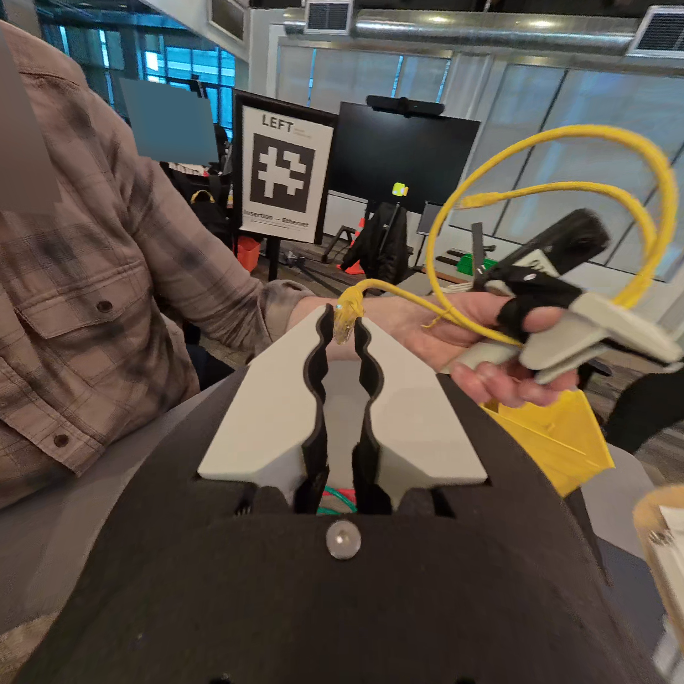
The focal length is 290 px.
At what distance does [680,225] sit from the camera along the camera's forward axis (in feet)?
11.81

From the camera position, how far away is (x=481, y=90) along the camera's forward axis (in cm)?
388.1

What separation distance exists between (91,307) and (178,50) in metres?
7.01

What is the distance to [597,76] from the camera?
136.69 inches

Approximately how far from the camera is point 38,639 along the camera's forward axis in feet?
0.74

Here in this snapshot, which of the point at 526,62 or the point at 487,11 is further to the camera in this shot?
the point at 526,62

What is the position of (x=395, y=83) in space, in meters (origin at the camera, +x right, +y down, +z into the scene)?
(0.814, -3.898, 4.328)

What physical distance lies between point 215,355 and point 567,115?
16.874ft

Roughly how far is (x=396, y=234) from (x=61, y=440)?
2.12 m

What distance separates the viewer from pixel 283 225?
812mm

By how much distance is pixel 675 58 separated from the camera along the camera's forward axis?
2661 millimetres

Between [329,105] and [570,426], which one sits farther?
[329,105]

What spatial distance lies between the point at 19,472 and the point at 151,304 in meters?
0.22

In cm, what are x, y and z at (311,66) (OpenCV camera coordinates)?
(-49.8, -451.2, 469.2)

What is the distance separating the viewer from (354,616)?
4.1 centimetres

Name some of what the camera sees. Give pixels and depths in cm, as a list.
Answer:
- plug [346, 320]: 14.3 cm

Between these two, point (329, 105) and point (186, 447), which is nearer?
point (186, 447)

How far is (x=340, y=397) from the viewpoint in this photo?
1.815 ft
